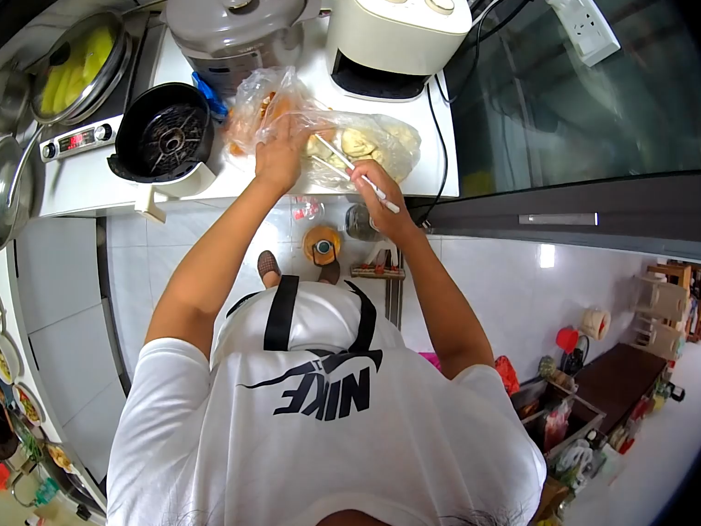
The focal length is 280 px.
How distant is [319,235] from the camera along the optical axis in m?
1.160

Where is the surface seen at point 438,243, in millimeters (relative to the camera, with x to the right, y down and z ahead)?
(492, -104, 1533)

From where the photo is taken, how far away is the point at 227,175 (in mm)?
549

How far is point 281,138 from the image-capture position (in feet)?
1.442

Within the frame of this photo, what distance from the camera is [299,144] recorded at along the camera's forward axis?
0.451 m

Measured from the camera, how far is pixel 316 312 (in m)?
0.378

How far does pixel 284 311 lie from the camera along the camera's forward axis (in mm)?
376

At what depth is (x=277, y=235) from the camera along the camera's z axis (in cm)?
133.0

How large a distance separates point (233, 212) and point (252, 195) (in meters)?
0.037

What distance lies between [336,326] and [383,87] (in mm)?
526

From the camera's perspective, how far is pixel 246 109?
44.3cm

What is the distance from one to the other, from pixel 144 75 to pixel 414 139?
685 millimetres

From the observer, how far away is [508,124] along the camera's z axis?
65.3 cm

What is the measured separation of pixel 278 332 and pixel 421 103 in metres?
0.608

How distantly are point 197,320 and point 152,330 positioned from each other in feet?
0.188

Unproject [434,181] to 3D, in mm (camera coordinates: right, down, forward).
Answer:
(205, -191, 638)

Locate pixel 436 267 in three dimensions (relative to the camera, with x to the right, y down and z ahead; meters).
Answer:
(0.134, 0.007, 0.427)
